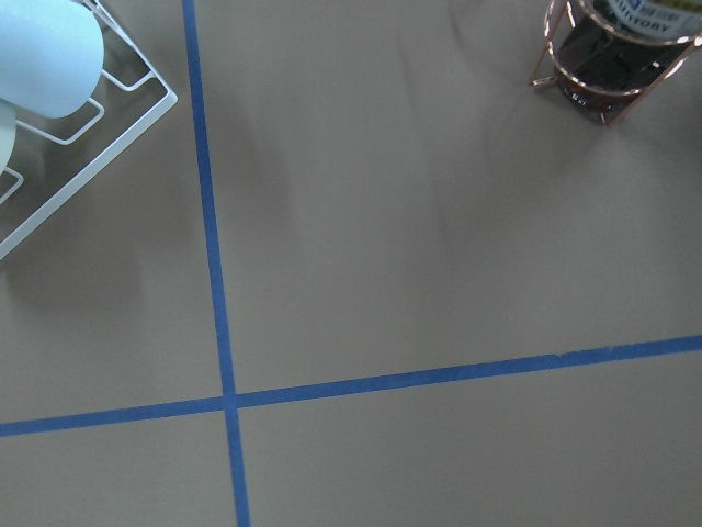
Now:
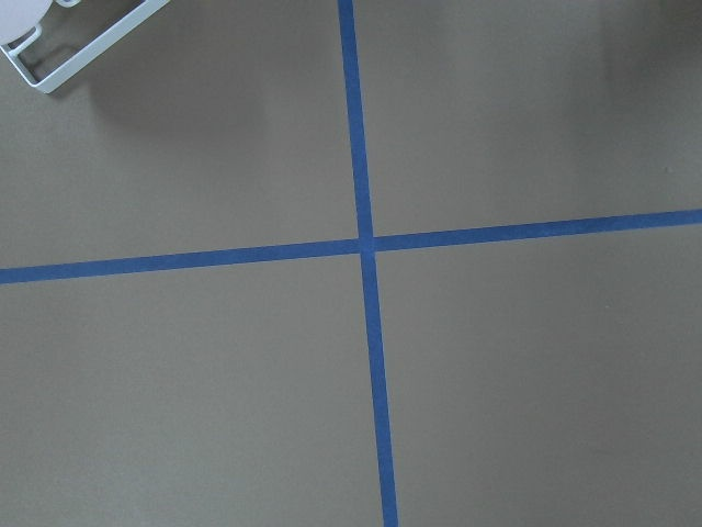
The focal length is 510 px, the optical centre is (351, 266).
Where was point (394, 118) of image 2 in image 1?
[250, 285]
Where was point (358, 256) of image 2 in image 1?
[222, 412]
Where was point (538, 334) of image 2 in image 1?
[392, 485]
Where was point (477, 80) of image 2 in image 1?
[322, 247]
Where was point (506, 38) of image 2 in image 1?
[345, 208]
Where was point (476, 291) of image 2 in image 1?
[331, 443]
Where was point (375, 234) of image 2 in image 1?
[237, 391]
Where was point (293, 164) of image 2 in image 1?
[165, 331]
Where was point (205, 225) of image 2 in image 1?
[94, 389]
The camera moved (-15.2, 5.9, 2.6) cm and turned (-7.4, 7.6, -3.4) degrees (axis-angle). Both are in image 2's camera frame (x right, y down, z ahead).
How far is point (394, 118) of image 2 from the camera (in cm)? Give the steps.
Match in image 1: (250, 285)
Lens distortion: small
Without the rotation = (250, 285) rotated by (7.4, -7.6, 3.4) degrees = (178, 210)
Parallax in x = 178 - 394 = -216 px
Pixels from centre = 178 - 351 = -173 px
Depth = (focal length · move right - pixels from centre · move ahead) / parallax = (510 · (-15.2) - (-173) · 2.6) / (-216) = (-7752 - (-449.8)) / (-216) = -7302.2 / (-216) = 33.8 cm
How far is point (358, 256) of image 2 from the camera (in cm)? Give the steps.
Match in image 1: (222, 412)
Lens distortion: small
Without the rotation = (222, 412) rotated by (7.4, -7.6, 3.4) degrees = (145, 338)
Parallax in x = 145 - 358 = -213 px
Pixels from centre = 145 - 351 = -206 px
Depth = (focal length · move right - pixels from centre · move ahead) / parallax = (510 · (-15.2) - (-206) · 2.6) / (-213) = (-7752 - (-535.6)) / (-213) = -7216.4 / (-213) = 33.9 cm
